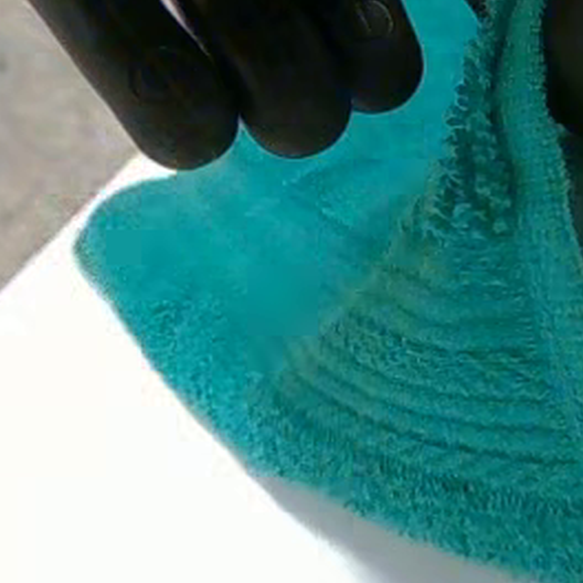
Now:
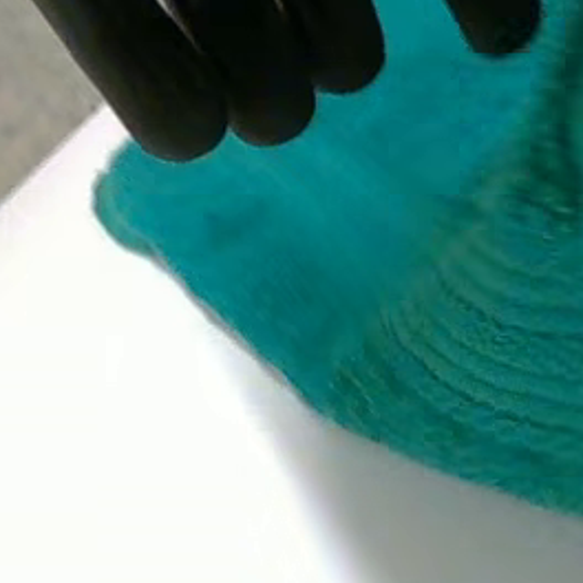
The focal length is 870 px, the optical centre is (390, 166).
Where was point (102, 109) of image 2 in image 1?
[102, 194]
